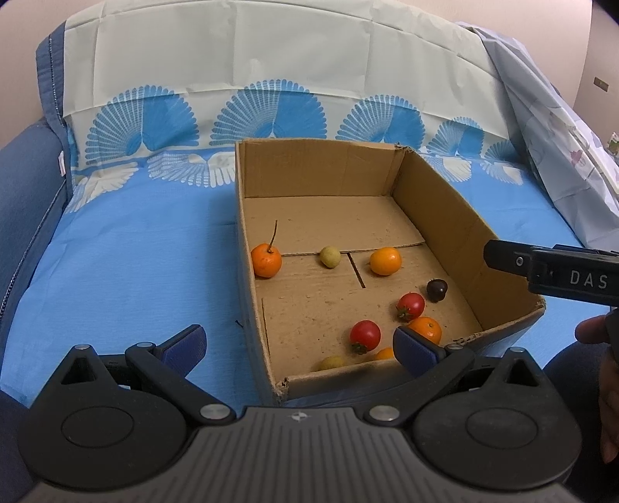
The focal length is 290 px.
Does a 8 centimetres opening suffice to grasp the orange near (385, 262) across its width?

yes

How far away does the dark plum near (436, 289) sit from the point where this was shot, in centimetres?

approx. 32.7 centimetres

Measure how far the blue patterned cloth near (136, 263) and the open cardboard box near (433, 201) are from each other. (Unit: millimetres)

approx. 445 millimetres

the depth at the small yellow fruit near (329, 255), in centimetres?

approx. 36.0 centimetres

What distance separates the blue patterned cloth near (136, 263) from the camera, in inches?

approx. 14.5 inches

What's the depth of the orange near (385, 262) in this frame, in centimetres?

approx. 35.0 centimetres

